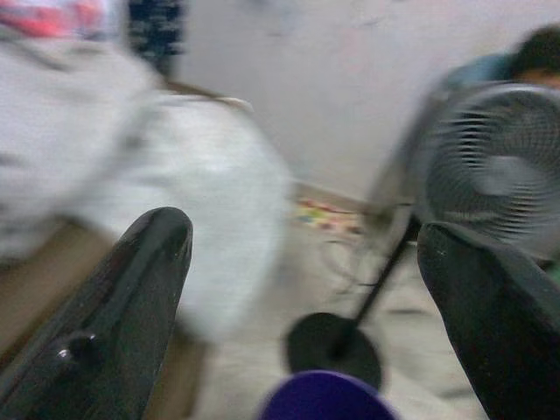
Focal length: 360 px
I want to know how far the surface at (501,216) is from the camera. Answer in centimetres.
55.4 centimetres.
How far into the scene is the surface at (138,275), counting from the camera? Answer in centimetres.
6.7 centimetres.
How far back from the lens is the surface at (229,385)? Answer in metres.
0.847 metres.
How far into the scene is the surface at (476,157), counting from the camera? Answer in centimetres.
51.8 centimetres.
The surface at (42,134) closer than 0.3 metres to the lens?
Yes.
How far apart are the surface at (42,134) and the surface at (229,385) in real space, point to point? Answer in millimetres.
820 millimetres.
